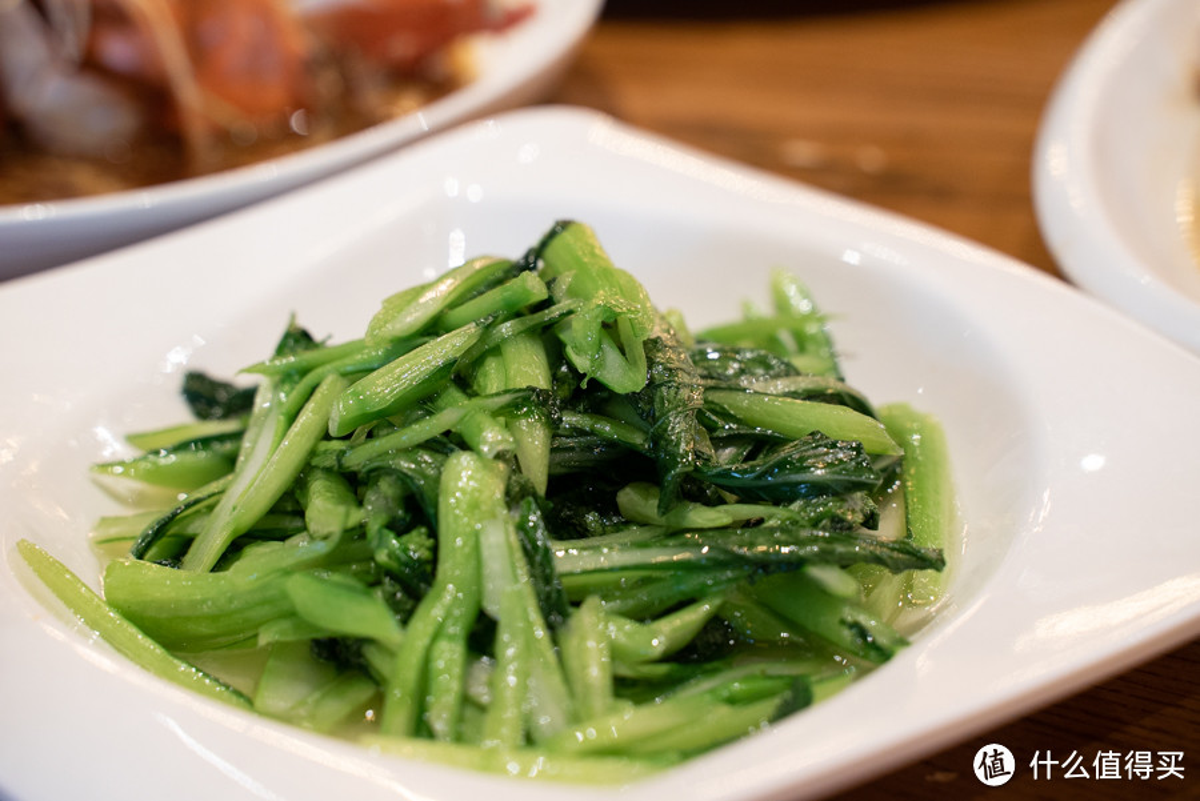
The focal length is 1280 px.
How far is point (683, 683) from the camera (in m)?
0.238
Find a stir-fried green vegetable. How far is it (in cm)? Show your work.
Location: (527, 521)
Edge pixels: (27, 555), (947, 501)
Size in pixels = sqrt((947 - 27)^2 + (555 - 501)^2) = 922 px
True size ≈ 18.0 cm
Distance from the camera = focal length * true size / size in pixels = 1280 * 18.0 / 922 = 25.0 cm
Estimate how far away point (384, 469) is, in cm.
25.0
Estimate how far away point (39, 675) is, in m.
0.223
